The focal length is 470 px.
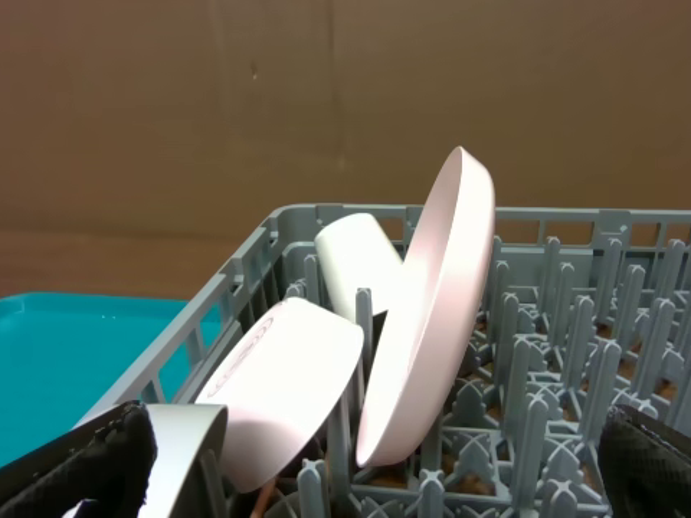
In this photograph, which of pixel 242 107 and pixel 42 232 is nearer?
pixel 242 107

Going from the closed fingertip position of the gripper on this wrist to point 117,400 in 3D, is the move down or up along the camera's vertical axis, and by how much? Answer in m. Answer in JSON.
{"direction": "down", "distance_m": 0.035}

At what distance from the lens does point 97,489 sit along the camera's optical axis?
0.263ft

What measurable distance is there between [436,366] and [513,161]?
431 mm

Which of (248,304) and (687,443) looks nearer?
(687,443)

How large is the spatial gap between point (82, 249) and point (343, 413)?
22.76 inches

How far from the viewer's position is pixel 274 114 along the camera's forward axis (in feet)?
1.951

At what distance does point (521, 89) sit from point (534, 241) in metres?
0.173

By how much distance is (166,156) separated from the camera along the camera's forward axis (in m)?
0.660

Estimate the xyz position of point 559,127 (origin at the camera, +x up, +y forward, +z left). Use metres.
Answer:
(0.151, 0.518, -0.245)

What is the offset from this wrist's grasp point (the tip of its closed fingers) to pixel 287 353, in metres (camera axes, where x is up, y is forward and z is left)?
(-0.016, 0.160, 0.037)

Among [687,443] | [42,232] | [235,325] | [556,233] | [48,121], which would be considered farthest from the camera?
[42,232]

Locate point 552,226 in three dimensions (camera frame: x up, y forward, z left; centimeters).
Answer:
(3.2, 45.4, -20.7)

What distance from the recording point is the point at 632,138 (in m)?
0.504

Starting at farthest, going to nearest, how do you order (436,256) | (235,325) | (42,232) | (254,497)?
(42,232) → (235,325) → (436,256) → (254,497)

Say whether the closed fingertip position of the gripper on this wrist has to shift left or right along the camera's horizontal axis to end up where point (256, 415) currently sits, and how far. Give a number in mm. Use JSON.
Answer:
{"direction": "left", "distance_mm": 50}

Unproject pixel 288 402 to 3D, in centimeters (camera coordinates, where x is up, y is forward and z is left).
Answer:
(-7.2, 23.7, 2.8)

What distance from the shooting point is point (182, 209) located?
0.692 metres

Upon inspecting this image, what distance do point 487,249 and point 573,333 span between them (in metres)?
0.184

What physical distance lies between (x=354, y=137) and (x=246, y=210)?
192mm

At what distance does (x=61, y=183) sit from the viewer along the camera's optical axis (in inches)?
28.59

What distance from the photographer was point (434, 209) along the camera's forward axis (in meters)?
0.319

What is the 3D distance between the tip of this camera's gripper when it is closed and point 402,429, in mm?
105

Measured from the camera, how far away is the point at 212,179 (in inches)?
25.91

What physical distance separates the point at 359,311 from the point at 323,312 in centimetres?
6.2

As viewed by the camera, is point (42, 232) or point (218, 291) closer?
point (218, 291)

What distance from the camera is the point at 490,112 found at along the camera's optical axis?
530mm
